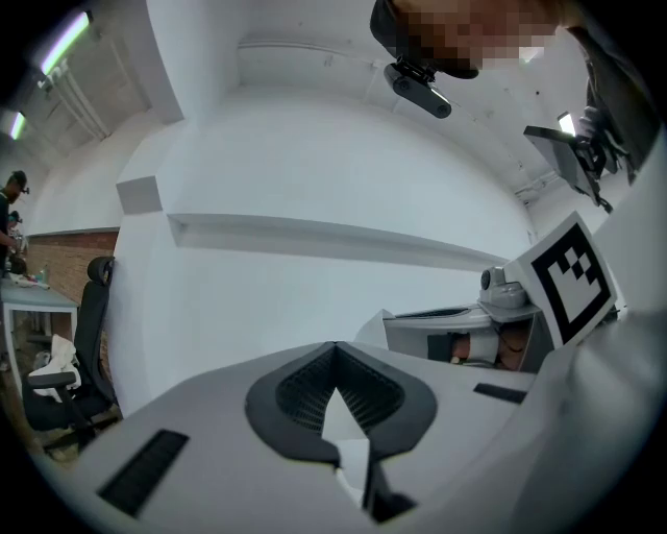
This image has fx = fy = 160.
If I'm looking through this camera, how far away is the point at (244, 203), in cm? 75.1 cm
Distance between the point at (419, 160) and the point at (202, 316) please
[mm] 2063 mm
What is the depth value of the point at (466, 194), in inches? 51.5 in
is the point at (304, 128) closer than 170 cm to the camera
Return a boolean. true
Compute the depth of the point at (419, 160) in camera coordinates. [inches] 47.0 in
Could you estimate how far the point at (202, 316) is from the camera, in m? 0.727 m
